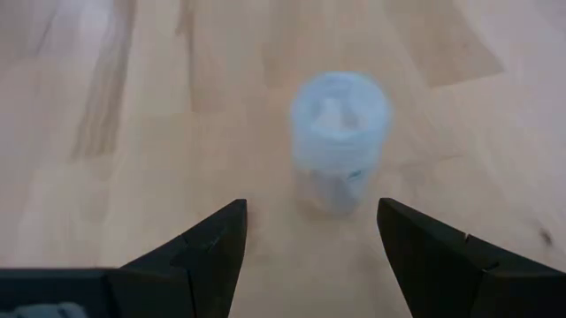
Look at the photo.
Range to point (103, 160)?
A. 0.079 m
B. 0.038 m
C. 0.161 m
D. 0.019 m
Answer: C
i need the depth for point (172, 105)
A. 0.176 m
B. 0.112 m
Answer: A
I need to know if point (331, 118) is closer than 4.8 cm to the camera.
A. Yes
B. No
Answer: B
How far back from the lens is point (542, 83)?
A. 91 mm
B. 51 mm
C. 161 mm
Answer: C
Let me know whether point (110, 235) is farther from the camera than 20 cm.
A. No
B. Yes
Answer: A
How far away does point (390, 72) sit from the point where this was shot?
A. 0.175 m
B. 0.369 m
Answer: A
